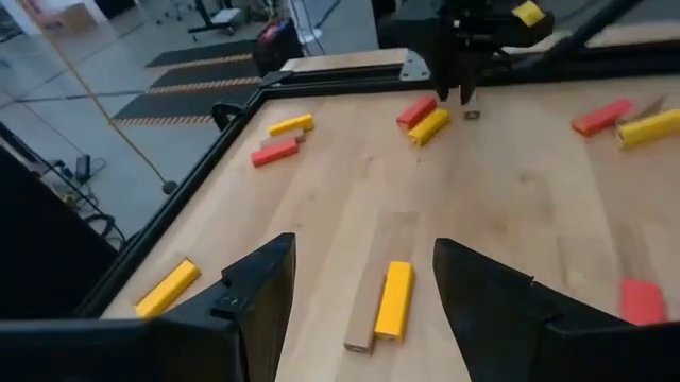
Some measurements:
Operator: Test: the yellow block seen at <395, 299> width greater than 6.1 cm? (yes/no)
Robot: No.
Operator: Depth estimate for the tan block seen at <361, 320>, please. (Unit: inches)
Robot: 12.3 in.
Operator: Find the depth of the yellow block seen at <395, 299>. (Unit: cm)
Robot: 32.0 cm.
